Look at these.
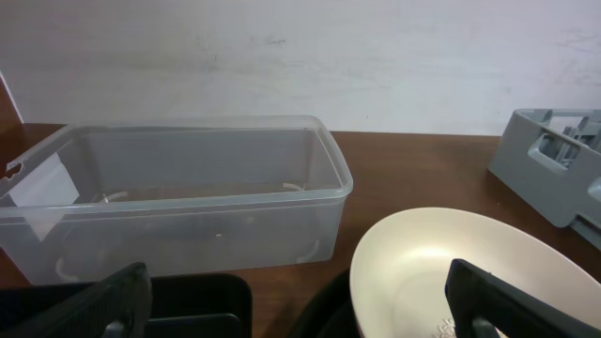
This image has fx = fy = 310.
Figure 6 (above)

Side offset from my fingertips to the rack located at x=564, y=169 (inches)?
Right: 12.9 inches
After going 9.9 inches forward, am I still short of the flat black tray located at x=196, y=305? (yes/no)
No
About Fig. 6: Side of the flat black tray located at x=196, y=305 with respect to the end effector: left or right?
Left
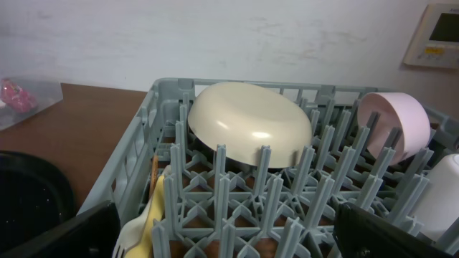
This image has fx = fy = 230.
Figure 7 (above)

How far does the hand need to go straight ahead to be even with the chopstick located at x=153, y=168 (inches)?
8.0 inches
